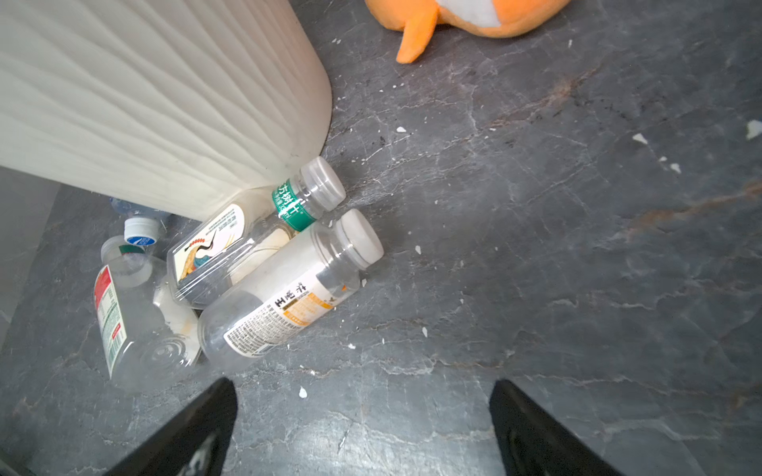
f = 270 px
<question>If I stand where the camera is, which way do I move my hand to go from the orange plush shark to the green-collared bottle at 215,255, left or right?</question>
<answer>left</answer>
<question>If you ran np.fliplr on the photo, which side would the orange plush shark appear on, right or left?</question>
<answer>left</answer>
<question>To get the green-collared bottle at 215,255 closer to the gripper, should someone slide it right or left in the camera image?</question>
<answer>right</answer>
